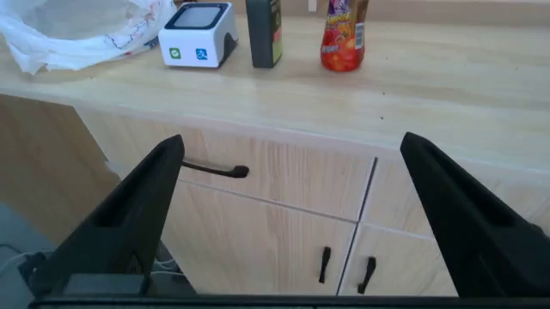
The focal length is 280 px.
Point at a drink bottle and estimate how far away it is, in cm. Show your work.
Pixel: (344, 34)
Edges: (324, 34), (365, 37)
Size in pixels = sqrt((365 - 324)^2 + (37 - 34)^2) = 41 px
Real size: about 5.6 cm
Distance = focal length * real size / size in pixels = 280 * 5.6 / 41 = 38.2 cm
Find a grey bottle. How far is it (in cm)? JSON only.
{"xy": [264, 33], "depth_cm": 40.5}
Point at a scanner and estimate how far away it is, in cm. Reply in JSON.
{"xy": [198, 34], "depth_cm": 42.0}
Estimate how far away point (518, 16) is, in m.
0.507
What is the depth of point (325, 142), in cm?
32.1
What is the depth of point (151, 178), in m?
0.094
